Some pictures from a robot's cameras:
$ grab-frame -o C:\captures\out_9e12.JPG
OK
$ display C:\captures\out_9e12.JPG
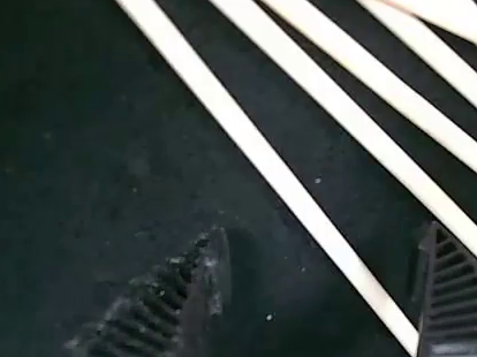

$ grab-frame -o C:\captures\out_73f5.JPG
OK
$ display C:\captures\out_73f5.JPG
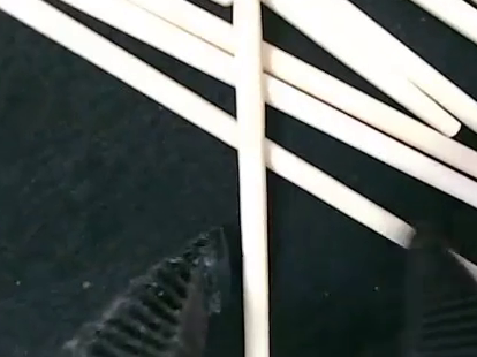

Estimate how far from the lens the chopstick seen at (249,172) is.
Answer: approximately 11.6 cm
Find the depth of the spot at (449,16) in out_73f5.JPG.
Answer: approximately 12.0 cm
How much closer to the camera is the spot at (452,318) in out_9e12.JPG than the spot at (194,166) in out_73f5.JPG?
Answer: 2.7 cm
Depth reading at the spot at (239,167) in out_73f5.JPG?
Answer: approximately 12.2 cm
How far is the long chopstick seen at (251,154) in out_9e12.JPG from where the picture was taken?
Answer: approximately 12.6 cm
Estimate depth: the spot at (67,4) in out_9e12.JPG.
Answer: approximately 11.2 cm
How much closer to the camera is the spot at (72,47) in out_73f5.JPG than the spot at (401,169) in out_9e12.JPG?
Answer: 2.0 cm
